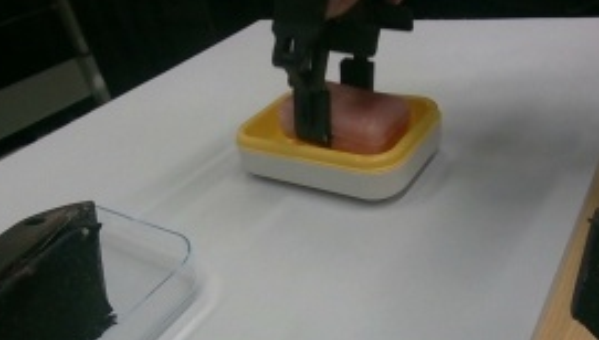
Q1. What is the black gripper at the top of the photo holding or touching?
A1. A pink bar of soap.

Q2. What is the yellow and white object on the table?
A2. It is a soap dish.

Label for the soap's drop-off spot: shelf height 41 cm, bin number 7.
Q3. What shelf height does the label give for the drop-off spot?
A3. 41 cm

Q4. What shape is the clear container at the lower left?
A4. It looks like a rectangle with rounded corners.

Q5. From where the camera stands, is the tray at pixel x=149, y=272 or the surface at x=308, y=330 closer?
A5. The surface at x=308, y=330.

